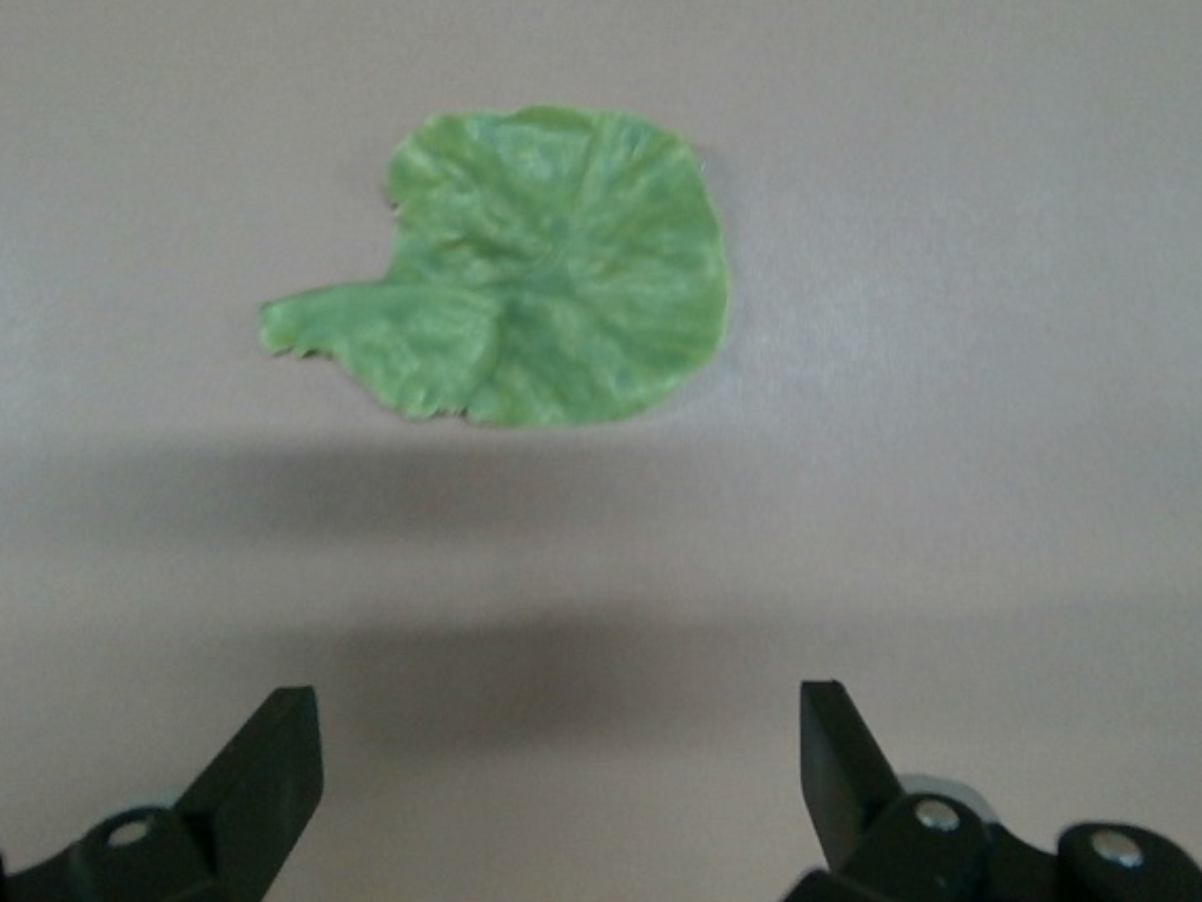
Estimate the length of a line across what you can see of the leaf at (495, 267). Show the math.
Actual size ≈ 10.0 cm
Opposite edges: (495, 113), (495, 423)
Apparent size = 423 − 113 = 310 px
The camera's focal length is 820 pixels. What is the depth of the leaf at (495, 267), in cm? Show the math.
Depth = focal length × actual size ÷ apparent size = 820 × 10.0 ÷ 310 = 26.5 cm
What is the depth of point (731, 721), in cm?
26.2
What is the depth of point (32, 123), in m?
0.261
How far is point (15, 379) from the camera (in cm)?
25.9
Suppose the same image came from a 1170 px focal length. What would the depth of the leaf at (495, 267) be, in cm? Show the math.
Depth = focal length × actual size ÷ apparent size = 1170 × 10.0 ÷ 310 = 37.7 cm
